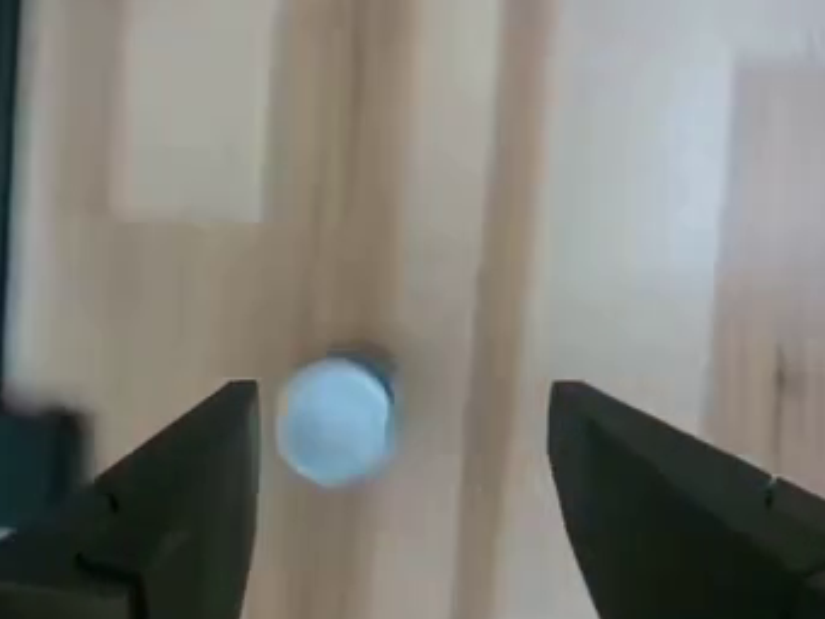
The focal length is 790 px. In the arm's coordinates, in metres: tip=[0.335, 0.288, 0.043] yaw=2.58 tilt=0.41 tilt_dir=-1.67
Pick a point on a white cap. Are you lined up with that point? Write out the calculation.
White cap: at (332, 419)
Where the gripper would land: (428, 372)
Gap right in the image ~ -0.012 m
Gap up in the image ~ -0.003 m
Image right, in the arm's axes = (cos(yaw), sin(yaw)) = (cos(2.58), sin(2.58)) = (-0.846, 0.533)
Image up, in the arm's axes = (-sin(yaw), cos(yaw)) = (-0.533, -0.846)
Move = gap right * image right + gap up * image up = -0.012 * (-0.846, 0.533) + (-0.003) * (-0.533, -0.846) = (0.012, -0.004) m
New position = tip + move = (0.335, 0.288) + (0.012, -0.004) = (0.347, 0.284) m
Distance to move = sqrt(0.012**2 + (-0.004)**2) = 0.013 m
Lined up (within 0.02 m)? 0.013 < 0.02, so yes
